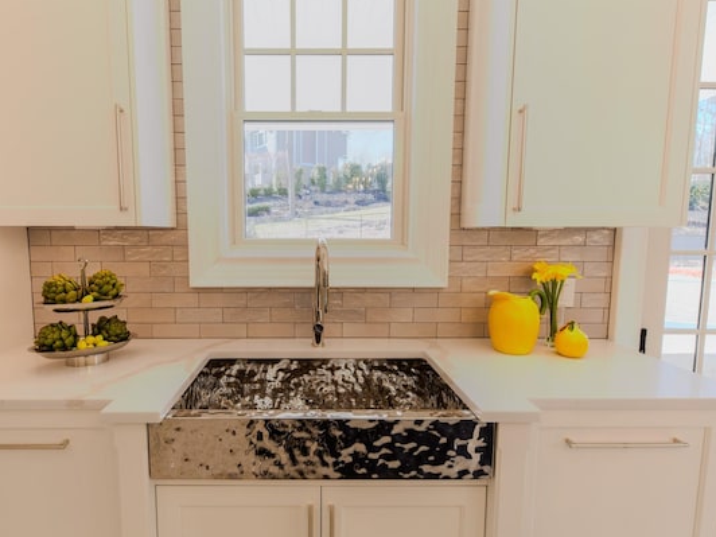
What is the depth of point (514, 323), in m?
1.450
